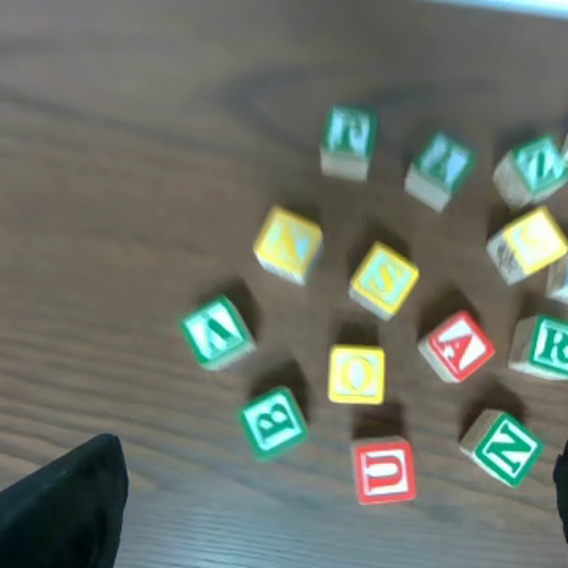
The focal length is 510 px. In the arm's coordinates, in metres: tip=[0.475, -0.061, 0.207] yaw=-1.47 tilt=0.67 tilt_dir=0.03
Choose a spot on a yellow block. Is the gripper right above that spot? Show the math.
Yellow block: pixel (355, 362)
Going straight down, the gripper lands at: (313, 416)
Gap right in the image ≈ 0.022 m
Gap up in the image ≈ 0.031 m
Image right, in the arm's axes = (cos(yaw), sin(yaw)) = (cos(-1.47), sin(-1.47)) = (0.101, -0.995)
Image up, in the arm's axes = (-sin(yaw), cos(yaw)) = (0.995, 0.101)
Move = gap right × image right + gap up × image up = 0.022 × (0.101, -0.995) + 0.031 × (0.995, 0.101) = (0.033, -0.019) m
Target = tip + move = (0.475, -0.061) + (0.033, -0.019) = (0.508, -0.080) m
Length of the move = √(0.033² + (-0.019)²) = 0.038 m
Lined up (within 0.02 m)? 0.038 ≥ 0.02, so no
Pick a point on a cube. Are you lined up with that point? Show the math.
Cube: pixel (456, 347)
Going straight down, the gripper lands at: (313, 416)
Gap right in the image ≈ 0.079 m
Gap up in the image ≈ 0.039 m
Image right, in the arm's axes = (cos(yaw), sin(yaw)) = (cos(-1.47), sin(-1.47)) = (0.101, -0.995)
Image up, in the arm's axes = (-sin(yaw), cos(yaw)) = (0.995, 0.101)
Move = gap right × image right + gap up × image up = 0.079 × (0.101, -0.995) + 0.039 × (0.995, 0.101) = (0.047, -0.075) m
Target = tip + move = (0.475, -0.061) + (0.047, -0.075) = (0.522, -0.136) m
Length of the move = √(0.047² + (-0.075)²) = 0.089 m
Lined up (within 0.02 m)? 0.089 ≥ 0.02, so no
